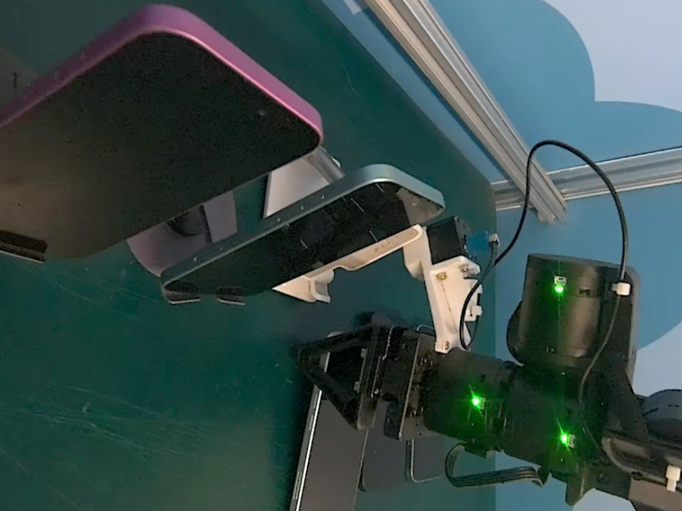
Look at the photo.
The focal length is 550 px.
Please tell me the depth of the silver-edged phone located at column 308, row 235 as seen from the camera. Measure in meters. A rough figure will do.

About 0.27 m

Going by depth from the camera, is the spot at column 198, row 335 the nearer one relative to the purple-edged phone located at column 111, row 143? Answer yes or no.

No

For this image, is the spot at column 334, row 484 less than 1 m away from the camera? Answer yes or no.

Yes

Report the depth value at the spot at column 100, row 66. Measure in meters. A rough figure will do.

About 0.16 m

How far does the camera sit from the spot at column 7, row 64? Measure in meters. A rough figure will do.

About 0.28 m

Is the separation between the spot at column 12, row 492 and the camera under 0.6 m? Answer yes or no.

Yes

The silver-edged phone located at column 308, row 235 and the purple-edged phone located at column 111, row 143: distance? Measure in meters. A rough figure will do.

About 0.11 m

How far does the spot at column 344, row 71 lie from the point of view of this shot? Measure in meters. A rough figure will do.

About 0.51 m

